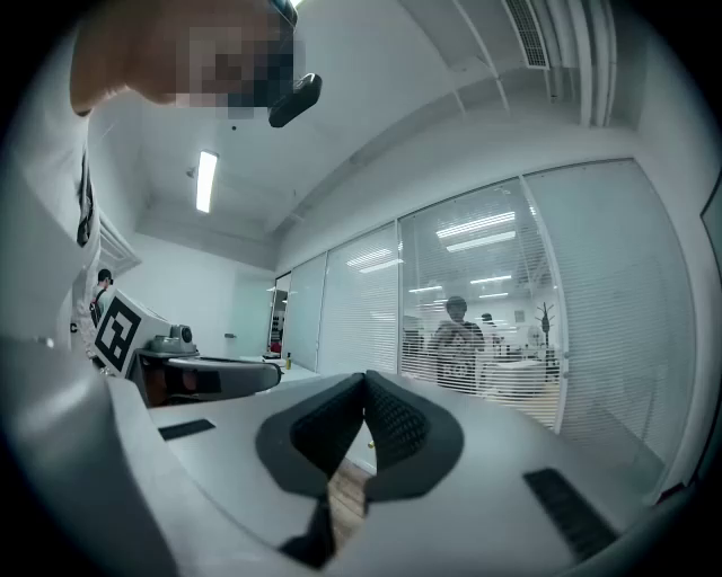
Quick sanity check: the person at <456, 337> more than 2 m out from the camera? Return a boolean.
False

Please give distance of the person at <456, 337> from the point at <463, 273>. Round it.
Around 0.4 m.

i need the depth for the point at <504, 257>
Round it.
Around 0.9 m.

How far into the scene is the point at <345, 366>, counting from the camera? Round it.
Around 1.5 m.

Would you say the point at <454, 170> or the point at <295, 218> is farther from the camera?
The point at <295, 218>.

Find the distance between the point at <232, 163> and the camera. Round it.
Around 1.7 m.

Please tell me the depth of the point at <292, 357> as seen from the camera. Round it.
Around 2.2 m.

